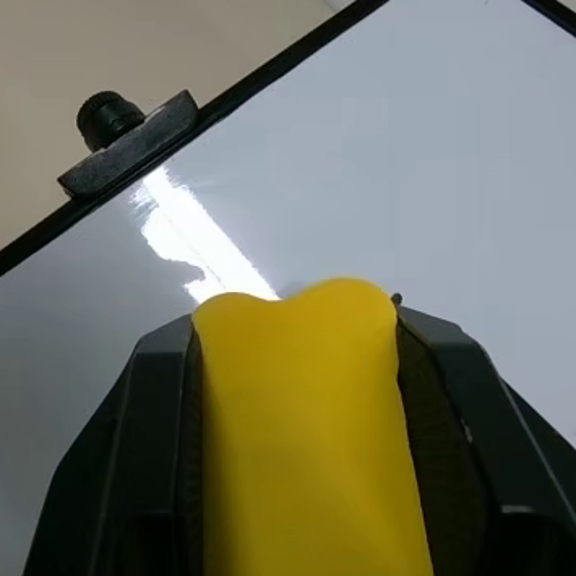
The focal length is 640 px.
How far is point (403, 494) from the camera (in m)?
0.082
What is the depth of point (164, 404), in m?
0.074
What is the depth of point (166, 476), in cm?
6.4
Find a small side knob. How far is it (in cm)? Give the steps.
Pixel: (104, 116)
Edge pixels: (82, 134), (128, 101)
Apparent span = sqrt((128 - 82)^2 + (134 - 101)^2) = 57 px
True span ≈ 1.2 cm
Depth = focal length * true span / apparent span = 640 * 1.2 / 57 = 13.5 cm
